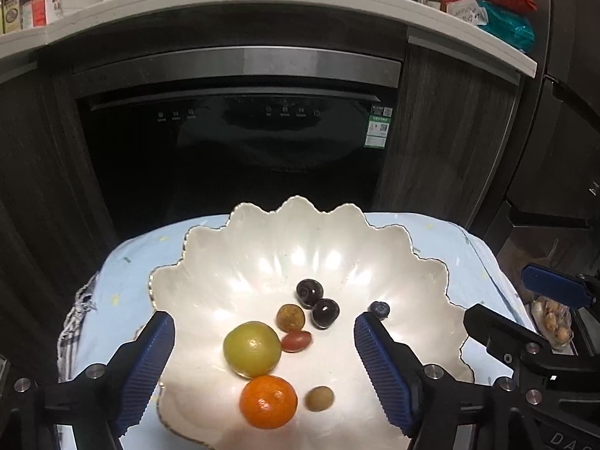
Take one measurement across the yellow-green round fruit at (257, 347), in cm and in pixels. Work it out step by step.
True size ≈ 4.6 cm
Endpoints: (224, 359), (280, 340)
Apparent size = √((280 - 224)² + (359 - 340)²) = 59 px
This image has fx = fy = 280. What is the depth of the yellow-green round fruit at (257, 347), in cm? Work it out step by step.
Distance = focal length · true size / apparent size = 280 · 4.6 / 59 = 21.8 cm
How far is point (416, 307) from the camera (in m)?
0.25
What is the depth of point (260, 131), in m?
0.46
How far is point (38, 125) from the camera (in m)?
0.34
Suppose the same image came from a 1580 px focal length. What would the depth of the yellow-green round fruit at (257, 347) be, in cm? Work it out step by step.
Distance = focal length · true size / apparent size = 1580 · 4.6 / 59 = 123.2 cm
